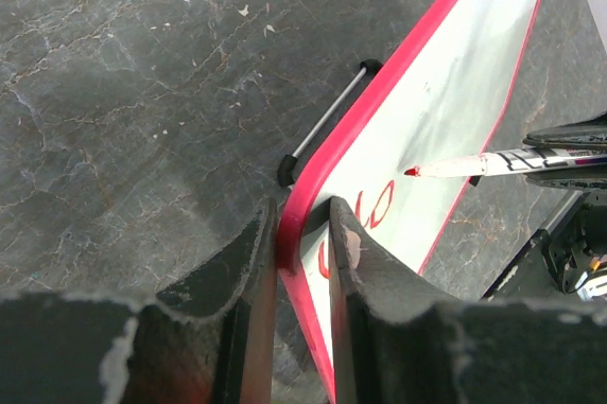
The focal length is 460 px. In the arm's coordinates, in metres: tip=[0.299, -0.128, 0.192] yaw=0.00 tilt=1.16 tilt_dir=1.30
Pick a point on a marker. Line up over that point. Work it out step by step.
Marker: pixel (531, 159)
Going straight down, the gripper lands at: (157, 227)
Gap right in the picture ≈ 0.099 m
Gap up in the picture ≈ 0.022 m
Picture right, in the arm's axes = (cos(yaw), sin(yaw)) = (cos(0.00), sin(0.00)) = (1.000, 0.000)
Picture up, in the arm's axes = (-sin(yaw), cos(yaw)) = (0.000, 1.000)
Move = gap right × picture right + gap up × picture up = 0.099 × (1.000, 0.000) + 0.022 × (0.000, 1.000) = (0.099, 0.022) m
Goal = tip + move = (0.299, -0.128) + (0.099, 0.022) = (0.398, -0.106) m
Length of the move = √(0.099² + 0.022²) = 0.101 m
Lined up to begin with (within 0.02 m)? 0.101 ≥ 0.02, so no
